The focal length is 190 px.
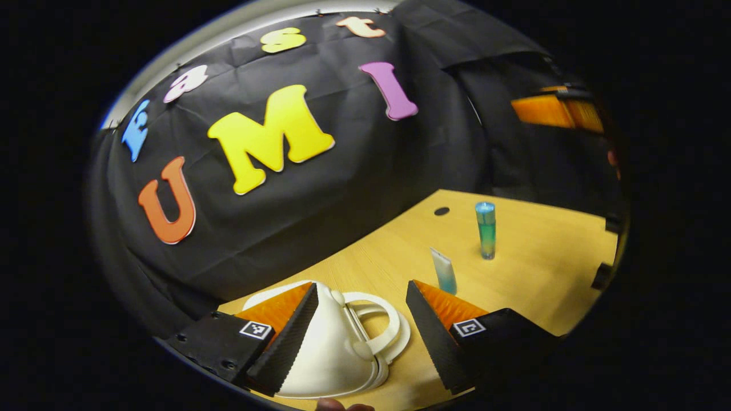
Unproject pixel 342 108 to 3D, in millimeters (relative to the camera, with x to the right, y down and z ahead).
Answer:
(-71, -361, 500)

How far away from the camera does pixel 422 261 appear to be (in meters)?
0.398

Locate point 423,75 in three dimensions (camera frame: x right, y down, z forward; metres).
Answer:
(0.247, -0.630, 0.530)

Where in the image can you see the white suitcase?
(331,348)

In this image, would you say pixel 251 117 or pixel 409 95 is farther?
pixel 409 95

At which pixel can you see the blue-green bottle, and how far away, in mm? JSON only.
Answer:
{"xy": [486, 230], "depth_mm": 262}

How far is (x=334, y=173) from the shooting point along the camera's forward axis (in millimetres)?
531

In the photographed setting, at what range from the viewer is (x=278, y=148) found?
1.540ft

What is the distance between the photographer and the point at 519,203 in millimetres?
391

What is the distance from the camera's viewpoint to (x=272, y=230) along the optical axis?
1.649 feet

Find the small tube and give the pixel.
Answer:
(444, 272)

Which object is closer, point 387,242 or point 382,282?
point 382,282

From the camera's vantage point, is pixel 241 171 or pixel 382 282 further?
pixel 241 171

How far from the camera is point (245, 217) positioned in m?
0.470

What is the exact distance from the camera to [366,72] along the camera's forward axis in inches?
19.16

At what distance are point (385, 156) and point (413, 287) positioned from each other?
517 mm

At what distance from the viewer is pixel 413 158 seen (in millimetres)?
605

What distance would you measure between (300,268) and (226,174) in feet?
1.392

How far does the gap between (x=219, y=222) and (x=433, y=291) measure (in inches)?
24.15

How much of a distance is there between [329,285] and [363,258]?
132mm
